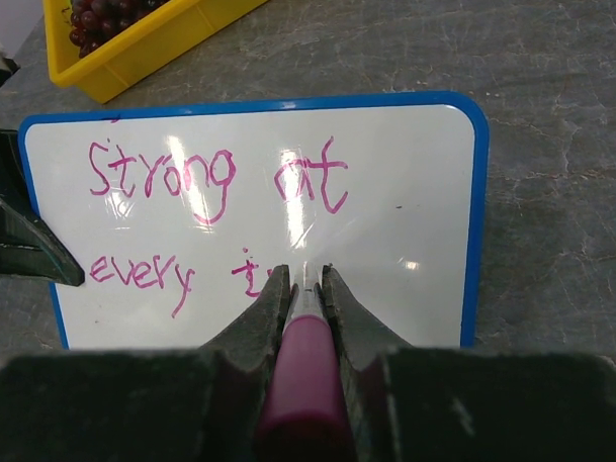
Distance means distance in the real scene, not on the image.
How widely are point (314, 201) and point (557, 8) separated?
30.8cm

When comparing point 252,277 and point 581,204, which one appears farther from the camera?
point 581,204

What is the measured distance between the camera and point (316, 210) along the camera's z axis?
0.682ft

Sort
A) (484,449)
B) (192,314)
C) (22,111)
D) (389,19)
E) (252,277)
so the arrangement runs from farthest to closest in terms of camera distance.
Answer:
(22,111)
(389,19)
(192,314)
(252,277)
(484,449)

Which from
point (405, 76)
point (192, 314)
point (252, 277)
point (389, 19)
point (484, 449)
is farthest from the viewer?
point (389, 19)

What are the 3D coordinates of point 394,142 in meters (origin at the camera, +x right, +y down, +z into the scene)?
(0.041, -0.042, 0.186)

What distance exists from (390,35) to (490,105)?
0.421 ft

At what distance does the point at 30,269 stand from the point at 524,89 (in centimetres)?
40.5

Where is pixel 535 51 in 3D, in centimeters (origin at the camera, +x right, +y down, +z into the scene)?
(19.3, -15.3, 32.9)

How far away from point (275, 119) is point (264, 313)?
13.2cm

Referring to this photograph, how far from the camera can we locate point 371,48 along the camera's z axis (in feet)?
1.274

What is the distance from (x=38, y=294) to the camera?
413 millimetres

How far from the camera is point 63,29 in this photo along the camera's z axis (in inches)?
19.61

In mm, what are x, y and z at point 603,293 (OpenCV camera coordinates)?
(190, 40, 249)

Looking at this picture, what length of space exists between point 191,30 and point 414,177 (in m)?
0.385

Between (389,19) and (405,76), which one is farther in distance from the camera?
(389,19)

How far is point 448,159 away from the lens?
178mm

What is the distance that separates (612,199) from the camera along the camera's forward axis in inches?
10.52

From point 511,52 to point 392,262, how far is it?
0.250 meters

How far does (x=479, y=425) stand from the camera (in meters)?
0.032

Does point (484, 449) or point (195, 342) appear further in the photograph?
point (195, 342)

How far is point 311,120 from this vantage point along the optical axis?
7.82 inches

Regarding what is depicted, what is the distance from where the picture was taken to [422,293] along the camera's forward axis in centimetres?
20.1
